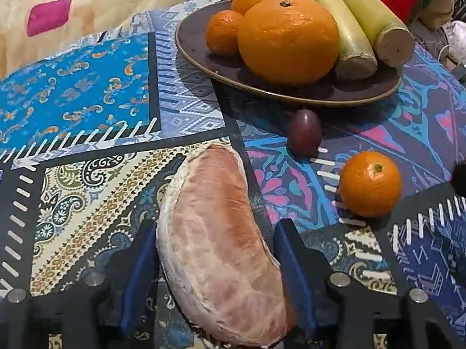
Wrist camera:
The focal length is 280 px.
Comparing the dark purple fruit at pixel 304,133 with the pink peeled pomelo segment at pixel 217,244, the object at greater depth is the dark purple fruit.
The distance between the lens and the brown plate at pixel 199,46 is 20.9 centimeters.
